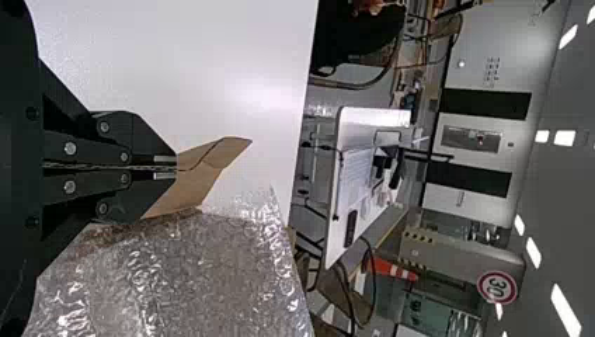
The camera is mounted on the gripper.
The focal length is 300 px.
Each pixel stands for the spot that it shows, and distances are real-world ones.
(1) Distance between the spot at pixel (352, 239) and the spot at pixel (330, 228) please
Solution: 0.27 metres
(2) Depth reading at the spot at pixel (538, 73)?
Solution: 7.73 metres
(3) Where along the depth axis is the spot at pixel (322, 316), counting from the camera?
Solution: 3.65 metres
(4) Is the distance from the camera to the spot at pixel (393, 138) greater than the distance to the spot at pixel (577, 205)? Yes or no?
Solution: no
